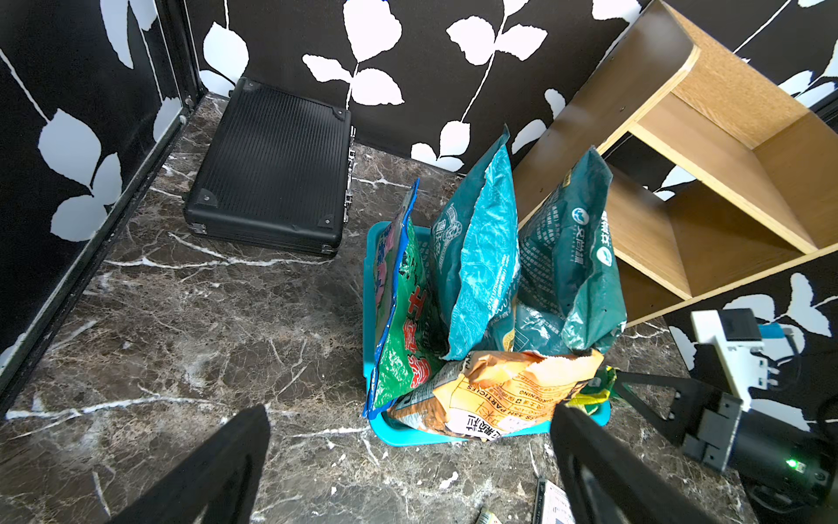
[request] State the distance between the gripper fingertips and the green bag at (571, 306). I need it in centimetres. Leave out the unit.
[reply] 21.3
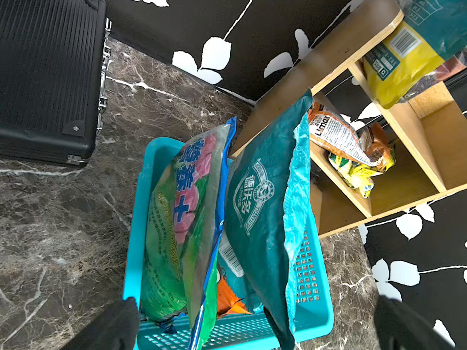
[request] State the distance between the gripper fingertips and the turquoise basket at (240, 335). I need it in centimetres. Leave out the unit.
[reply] 28.7
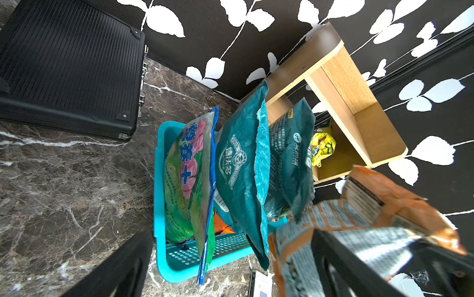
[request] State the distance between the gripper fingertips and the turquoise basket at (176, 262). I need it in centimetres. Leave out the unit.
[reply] 23.8
